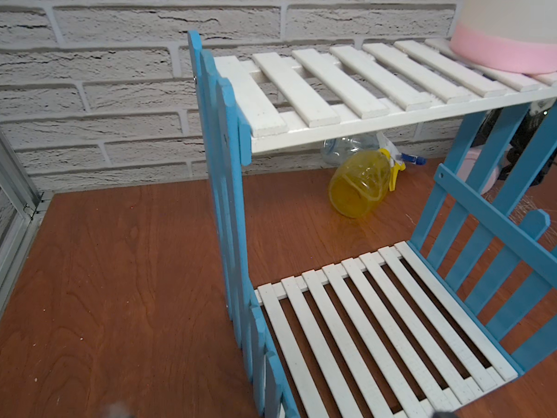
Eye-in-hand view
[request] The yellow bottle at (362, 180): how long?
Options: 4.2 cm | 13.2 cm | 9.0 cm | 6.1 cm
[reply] 13.2 cm
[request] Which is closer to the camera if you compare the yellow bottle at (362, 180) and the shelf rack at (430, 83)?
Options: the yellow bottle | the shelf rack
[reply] the shelf rack
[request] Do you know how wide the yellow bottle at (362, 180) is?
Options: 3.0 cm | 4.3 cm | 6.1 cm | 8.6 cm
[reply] 8.6 cm
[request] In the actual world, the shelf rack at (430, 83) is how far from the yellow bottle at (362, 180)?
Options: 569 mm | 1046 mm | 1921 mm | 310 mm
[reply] 310 mm
